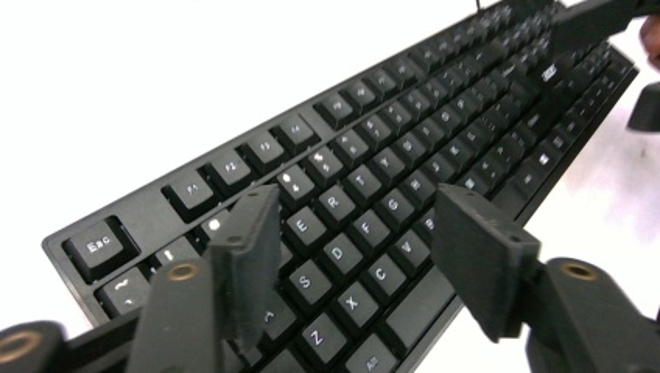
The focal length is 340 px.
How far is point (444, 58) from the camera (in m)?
0.224
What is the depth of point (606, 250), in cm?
21.1
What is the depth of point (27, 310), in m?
0.123
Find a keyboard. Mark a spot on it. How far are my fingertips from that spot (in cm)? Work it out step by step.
Where the fingertips would meet: pixel (358, 209), depth ≈ 11.4 cm
Keyboard: pixel (466, 114), depth ≈ 20.4 cm
Ahead = object depth − fingertip depth = 20.4 − 11.4 = 9.0 cm
Right of the fingertips ≈ 7.3 cm
Down from the fingertips ≈ -5.1 cm
Distance = √(ahead² + right² + down²) = √(9.0² + 7.3² + (-5.1)²) = 12.7 cm
